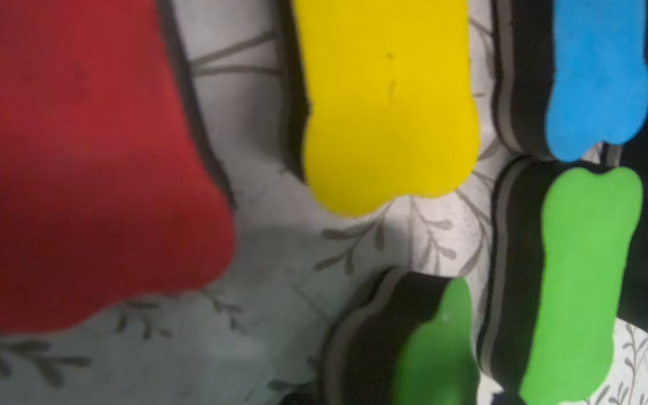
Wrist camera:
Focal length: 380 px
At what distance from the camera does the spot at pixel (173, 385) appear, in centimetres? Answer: 9.3 centimetres.
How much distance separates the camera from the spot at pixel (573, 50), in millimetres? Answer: 75 millimetres.
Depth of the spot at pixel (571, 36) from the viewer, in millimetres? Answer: 74 millimetres.
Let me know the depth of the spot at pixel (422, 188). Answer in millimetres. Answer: 76 millimetres.
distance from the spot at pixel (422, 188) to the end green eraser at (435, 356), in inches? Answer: 1.4 inches.
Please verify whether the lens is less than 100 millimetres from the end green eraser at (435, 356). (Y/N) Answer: Y.
